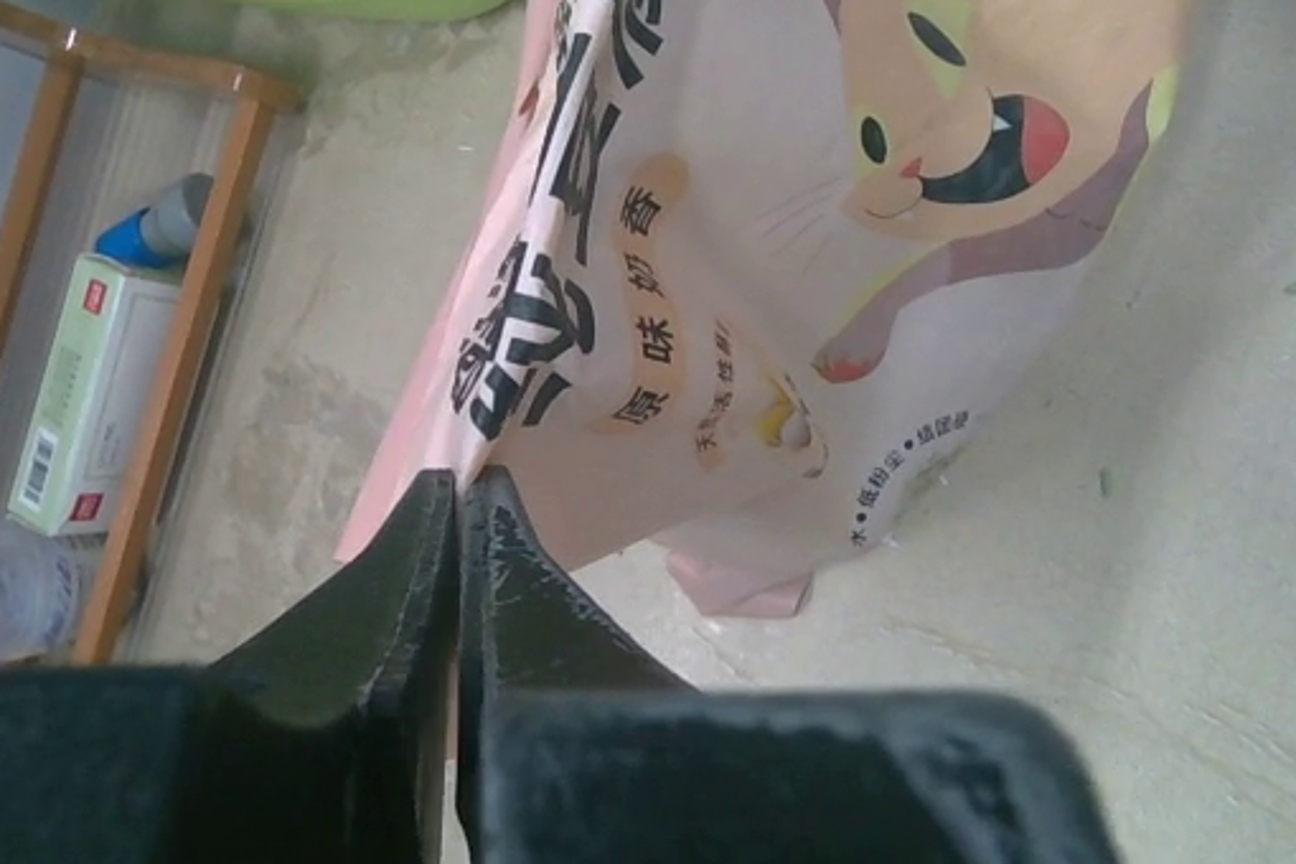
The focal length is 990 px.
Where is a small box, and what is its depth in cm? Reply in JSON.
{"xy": [118, 306], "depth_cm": 39.1}
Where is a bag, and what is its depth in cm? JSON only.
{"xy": [819, 163], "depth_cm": 16.9}
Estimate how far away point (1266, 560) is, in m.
0.226
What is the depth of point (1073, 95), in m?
0.186
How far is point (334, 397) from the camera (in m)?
0.396
